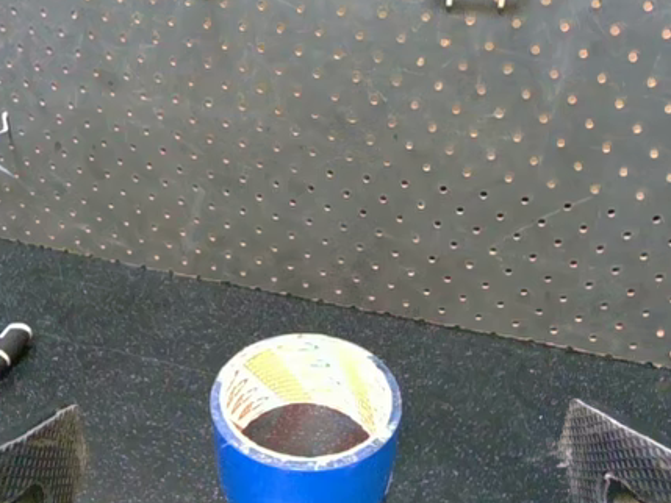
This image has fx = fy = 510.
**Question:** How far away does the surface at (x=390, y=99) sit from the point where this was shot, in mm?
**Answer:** 324 mm

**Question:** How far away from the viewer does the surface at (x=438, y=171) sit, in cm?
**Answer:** 33.4 cm

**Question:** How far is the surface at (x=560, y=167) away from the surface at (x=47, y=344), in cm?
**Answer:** 35.3 cm

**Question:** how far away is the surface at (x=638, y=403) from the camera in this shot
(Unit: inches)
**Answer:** 12.6 in

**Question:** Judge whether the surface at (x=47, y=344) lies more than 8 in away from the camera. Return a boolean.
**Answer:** true

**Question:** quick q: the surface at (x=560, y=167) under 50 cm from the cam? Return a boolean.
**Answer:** true

